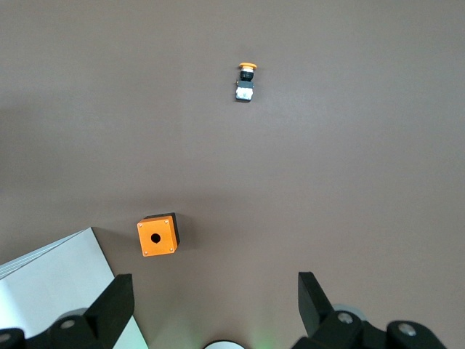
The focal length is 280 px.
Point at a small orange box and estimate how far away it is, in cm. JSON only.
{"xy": [158, 236], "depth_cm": 63.2}
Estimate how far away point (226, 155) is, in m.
0.657
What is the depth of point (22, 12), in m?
0.630
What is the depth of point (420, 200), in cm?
65.8
